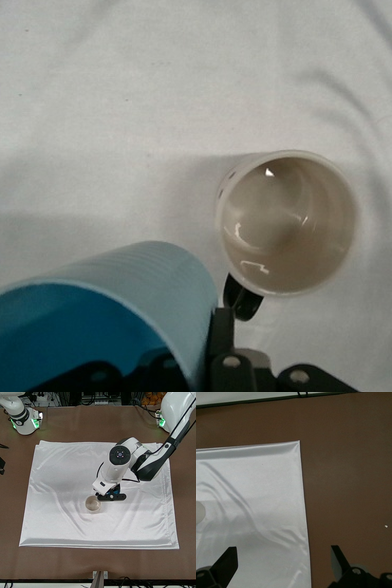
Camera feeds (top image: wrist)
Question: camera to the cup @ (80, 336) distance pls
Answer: 18.5 cm

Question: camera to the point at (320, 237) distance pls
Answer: 30.4 cm

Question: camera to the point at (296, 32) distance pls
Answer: 31.9 cm

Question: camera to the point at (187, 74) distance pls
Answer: 32.2 cm

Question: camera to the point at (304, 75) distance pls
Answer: 32.4 cm

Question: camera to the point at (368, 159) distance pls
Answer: 33.3 cm

